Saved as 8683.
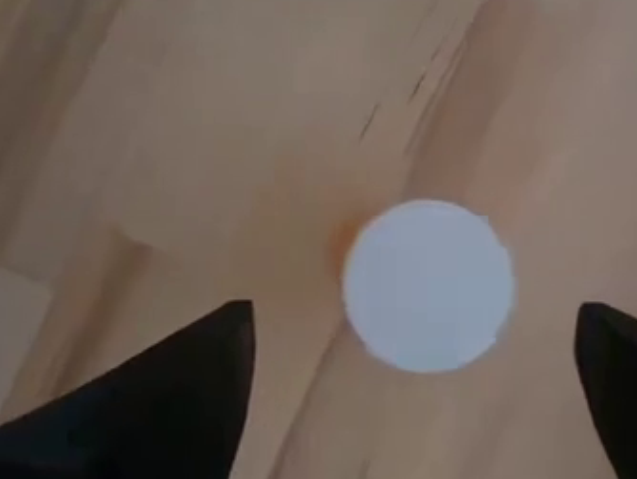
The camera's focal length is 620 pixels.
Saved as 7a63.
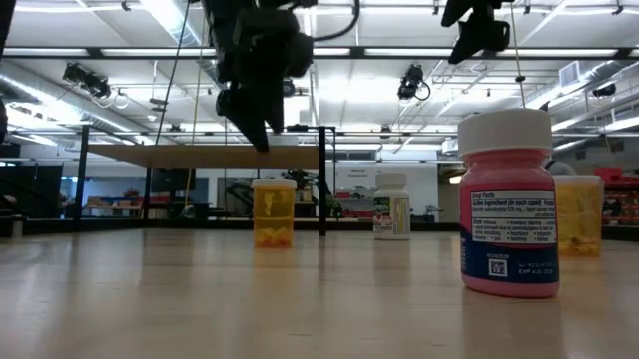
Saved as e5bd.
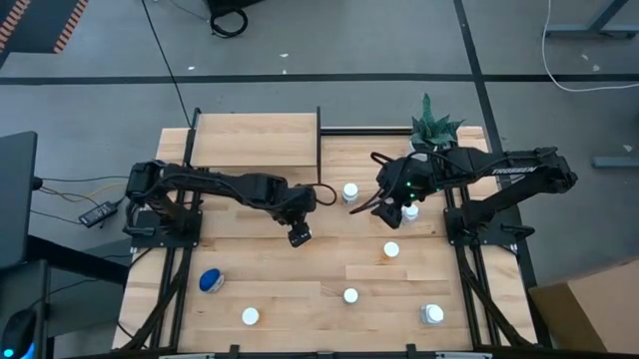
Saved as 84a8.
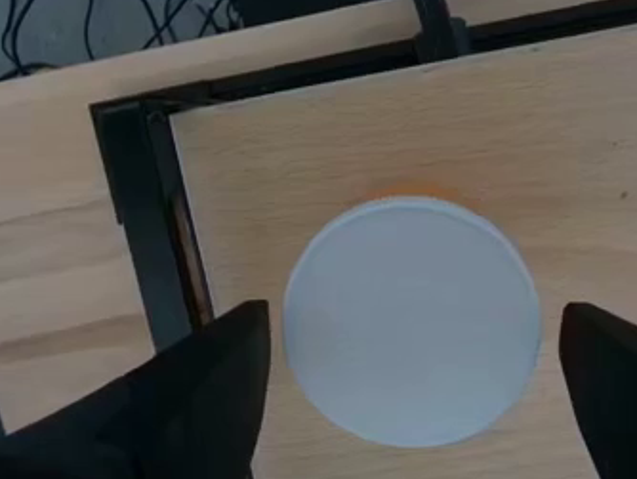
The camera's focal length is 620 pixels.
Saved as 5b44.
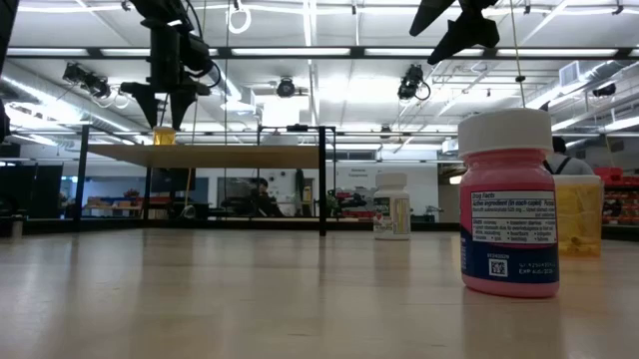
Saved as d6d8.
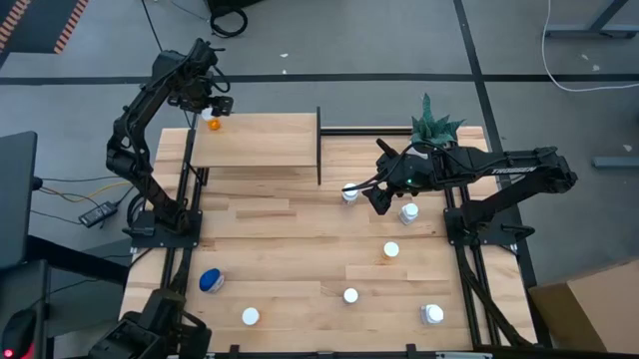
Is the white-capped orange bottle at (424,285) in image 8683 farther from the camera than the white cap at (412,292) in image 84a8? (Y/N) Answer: Y
